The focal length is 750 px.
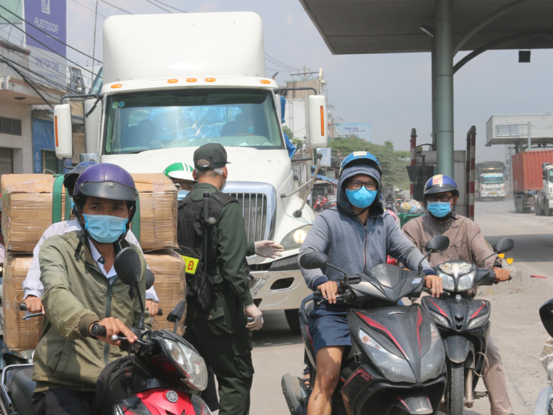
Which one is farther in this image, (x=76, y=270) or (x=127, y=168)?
(x=127, y=168)

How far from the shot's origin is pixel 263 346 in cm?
871

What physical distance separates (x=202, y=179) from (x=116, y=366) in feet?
7.76

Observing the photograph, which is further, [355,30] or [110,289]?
[355,30]

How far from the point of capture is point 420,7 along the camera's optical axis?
15468mm

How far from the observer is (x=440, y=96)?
1445 centimetres

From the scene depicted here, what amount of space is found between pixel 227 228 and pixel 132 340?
2.24 meters

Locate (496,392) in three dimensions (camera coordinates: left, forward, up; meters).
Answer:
(-1.60, 5.46, -1.35)

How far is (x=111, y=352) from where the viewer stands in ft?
10.7

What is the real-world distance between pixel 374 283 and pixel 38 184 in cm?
209

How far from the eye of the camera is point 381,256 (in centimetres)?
471

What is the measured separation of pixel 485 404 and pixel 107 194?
14.6 ft

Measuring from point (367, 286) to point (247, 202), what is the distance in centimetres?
448

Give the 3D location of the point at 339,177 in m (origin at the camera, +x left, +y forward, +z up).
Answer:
(-0.41, 4.92, 0.20)

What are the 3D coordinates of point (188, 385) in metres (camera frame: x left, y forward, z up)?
(0.31, 2.65, -0.64)

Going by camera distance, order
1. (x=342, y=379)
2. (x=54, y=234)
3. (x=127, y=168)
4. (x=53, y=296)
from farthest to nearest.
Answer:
(x=127, y=168), (x=342, y=379), (x=54, y=234), (x=53, y=296)

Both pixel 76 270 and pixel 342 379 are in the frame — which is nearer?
pixel 76 270

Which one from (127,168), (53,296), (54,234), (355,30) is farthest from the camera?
(355,30)

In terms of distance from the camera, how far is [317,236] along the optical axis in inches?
184

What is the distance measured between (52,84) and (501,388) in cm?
2413

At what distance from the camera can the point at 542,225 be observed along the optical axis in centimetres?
3157

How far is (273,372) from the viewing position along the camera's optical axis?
740 cm

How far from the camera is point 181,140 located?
29.9 feet
